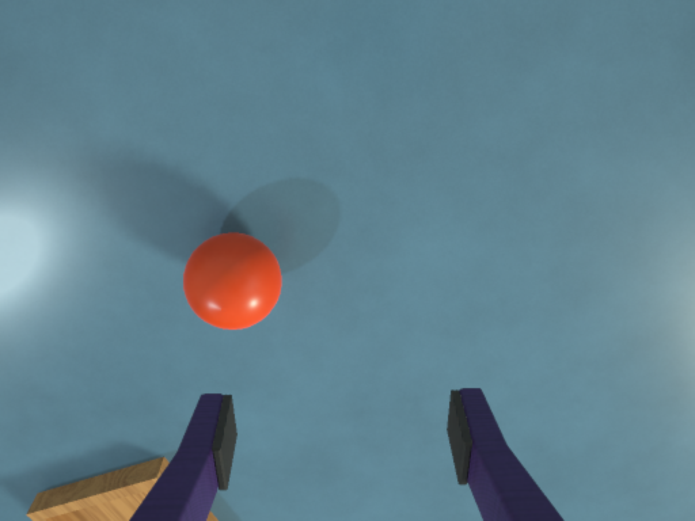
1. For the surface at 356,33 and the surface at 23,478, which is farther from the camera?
The surface at 23,478.
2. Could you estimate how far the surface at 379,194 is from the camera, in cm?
Approximately 27.1 cm.
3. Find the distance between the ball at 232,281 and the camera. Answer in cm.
Approximately 25.1 cm.
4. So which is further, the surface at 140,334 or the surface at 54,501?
The surface at 54,501.
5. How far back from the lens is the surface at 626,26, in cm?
Approximately 23.1 cm.
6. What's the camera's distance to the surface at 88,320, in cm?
Approximately 31.3 cm.
